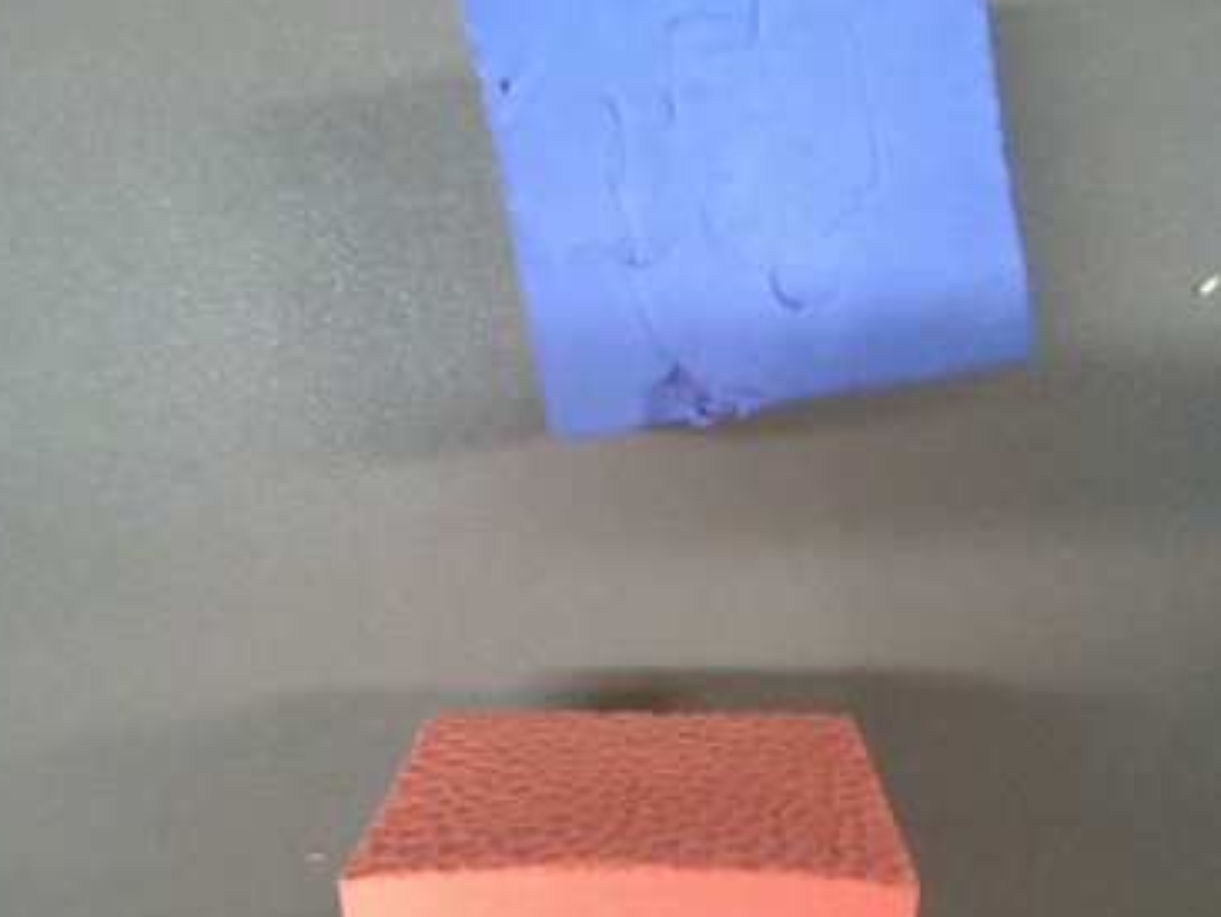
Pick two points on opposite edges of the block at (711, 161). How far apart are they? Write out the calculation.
Real size ≈ 5.9 cm
Edge pixels: (507, 202), (999, 104)
Size in pixels = √((999 − 507)² + (202 − 104)²) = 502 px
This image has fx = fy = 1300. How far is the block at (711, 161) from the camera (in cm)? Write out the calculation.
Distance from the camera = focal length × real size / size in pixels = 1300 × 5.9 / 502 = 15.3 cm
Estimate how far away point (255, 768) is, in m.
0.23
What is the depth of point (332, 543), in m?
0.22
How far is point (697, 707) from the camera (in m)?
0.23
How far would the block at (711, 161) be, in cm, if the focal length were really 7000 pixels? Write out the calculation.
Distance from the camera = focal length × real size / size in pixels = 7000 × 5.9 / 502 = 82.3 cm
